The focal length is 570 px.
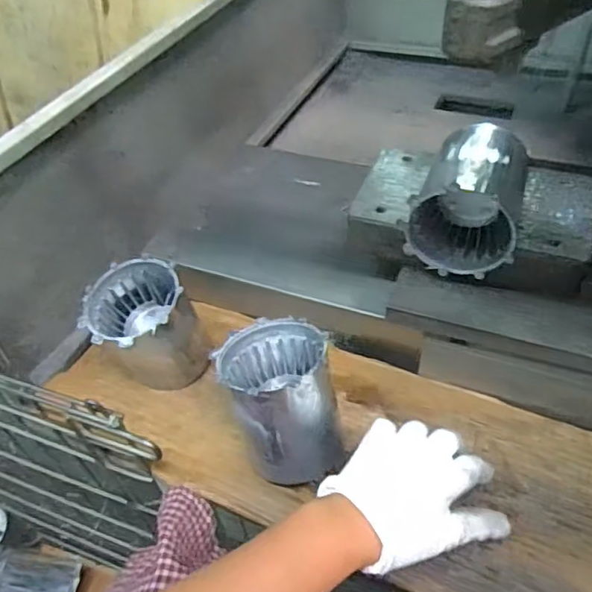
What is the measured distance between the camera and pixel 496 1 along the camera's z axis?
258mm

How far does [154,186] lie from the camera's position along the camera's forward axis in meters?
0.742

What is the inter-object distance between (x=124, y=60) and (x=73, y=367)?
34.2cm

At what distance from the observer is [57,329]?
0.662 meters

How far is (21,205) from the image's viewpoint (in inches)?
22.18

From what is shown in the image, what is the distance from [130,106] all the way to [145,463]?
15.96 inches

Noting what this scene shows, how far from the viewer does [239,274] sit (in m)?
0.652

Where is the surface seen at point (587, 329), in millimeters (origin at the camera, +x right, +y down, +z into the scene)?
(250, 29, 487)

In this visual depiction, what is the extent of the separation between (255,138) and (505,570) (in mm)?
750

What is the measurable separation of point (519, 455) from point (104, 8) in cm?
147.0

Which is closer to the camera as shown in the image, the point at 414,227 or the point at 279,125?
the point at 414,227

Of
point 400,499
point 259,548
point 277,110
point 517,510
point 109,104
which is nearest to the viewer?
point 259,548

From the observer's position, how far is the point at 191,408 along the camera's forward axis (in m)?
0.574

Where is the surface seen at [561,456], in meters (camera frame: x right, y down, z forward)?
(0.239, 0.145, 0.511)

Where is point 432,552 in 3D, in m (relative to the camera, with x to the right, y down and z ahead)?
(0.097, 0.183, 0.404)

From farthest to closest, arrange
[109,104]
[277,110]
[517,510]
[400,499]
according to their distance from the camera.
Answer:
[277,110] → [109,104] → [517,510] → [400,499]

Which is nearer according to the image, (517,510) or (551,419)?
(517,510)

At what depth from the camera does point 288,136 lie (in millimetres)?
1011

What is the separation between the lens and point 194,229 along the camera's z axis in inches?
27.53

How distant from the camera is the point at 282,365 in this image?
0.520 m

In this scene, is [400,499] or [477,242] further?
[477,242]

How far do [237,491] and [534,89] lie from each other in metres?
0.930

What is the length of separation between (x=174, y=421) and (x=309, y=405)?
0.565 feet
